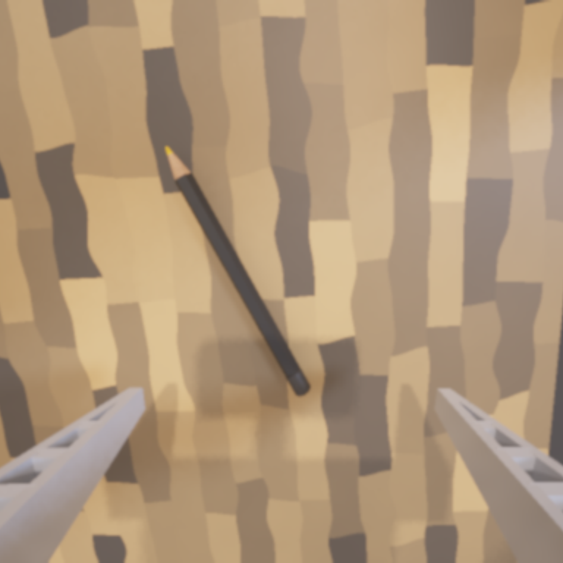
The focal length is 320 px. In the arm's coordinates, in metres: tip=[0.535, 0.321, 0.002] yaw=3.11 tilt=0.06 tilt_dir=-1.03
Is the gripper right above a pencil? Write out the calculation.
Pencil: pixel (238, 274)
Where the gripper would land: (295, 353)
Error right in the image ≈ -0.024 m
Error up in the image ≈ 0.039 m
Image right, in the arm's axes = (cos(yaw), sin(yaw)) = (cos(3.11), sin(3.11)) = (-1.000, 0.032)
Image up, in the arm's axes = (-sin(yaw), cos(yaw)) = (-0.032, -1.000)
Move = error right × image right + error up × image up = -0.024 × (-1.000, 0.032) + 0.039 × (-0.032, -1.000) = (0.023, -0.040) m
Target = tip + move = (0.535, 0.321) + (0.023, -0.040) = (0.558, 0.281) m
Distance to move = √(0.023² + (-0.040)²) = 0.046 m
Lined up (within 0.02 m)? 0.046 ≥ 0.02, so no
